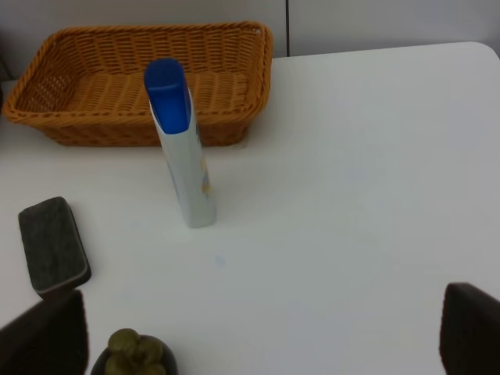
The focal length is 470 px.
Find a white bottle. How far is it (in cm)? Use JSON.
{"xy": [170, 101], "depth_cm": 35.8}
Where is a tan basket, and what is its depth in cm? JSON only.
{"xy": [80, 93], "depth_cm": 63.3}
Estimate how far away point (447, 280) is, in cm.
41.3
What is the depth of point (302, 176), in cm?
50.7
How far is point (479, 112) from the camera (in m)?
0.556
